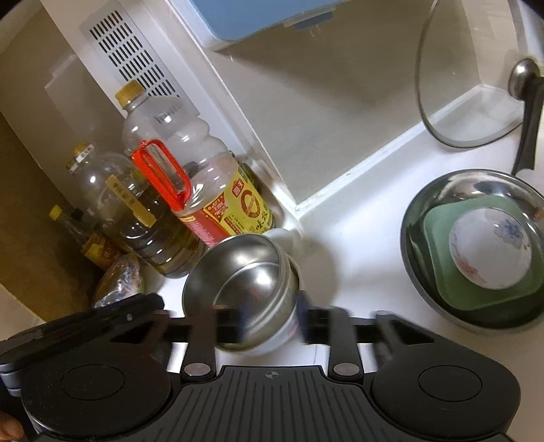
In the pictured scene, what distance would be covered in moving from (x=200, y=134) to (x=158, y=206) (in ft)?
0.472

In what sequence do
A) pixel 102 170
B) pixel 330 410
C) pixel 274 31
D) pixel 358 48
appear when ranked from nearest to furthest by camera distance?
pixel 330 410, pixel 274 31, pixel 358 48, pixel 102 170

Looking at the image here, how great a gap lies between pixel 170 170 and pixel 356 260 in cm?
24.7

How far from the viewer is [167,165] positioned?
0.277 m

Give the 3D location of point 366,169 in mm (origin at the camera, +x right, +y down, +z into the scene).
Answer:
(124, -85, 307)

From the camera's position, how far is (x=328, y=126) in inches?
10.63

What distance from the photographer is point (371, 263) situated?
0.281 m

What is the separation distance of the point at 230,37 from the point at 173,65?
1.014 ft

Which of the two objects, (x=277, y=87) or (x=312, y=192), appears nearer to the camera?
(x=277, y=87)

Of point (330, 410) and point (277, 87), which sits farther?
point (277, 87)

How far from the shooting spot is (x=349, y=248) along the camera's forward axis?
1.018 feet

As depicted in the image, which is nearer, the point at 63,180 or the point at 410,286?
the point at 410,286

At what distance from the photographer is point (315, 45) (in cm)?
20.9

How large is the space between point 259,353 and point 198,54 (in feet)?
1.001

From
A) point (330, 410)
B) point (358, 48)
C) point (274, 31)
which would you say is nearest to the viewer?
point (330, 410)

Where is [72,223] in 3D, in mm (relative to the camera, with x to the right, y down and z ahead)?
(-430, -26, 434)

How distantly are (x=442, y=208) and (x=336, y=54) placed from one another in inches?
8.41

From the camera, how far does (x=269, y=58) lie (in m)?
0.206

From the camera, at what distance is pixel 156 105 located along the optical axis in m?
0.247

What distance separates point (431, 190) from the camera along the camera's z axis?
257 millimetres

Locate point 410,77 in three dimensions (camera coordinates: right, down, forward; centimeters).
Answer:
(19.5, -21.9, 26.3)

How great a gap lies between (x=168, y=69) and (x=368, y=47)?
32.4 centimetres

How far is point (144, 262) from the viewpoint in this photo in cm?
52.6
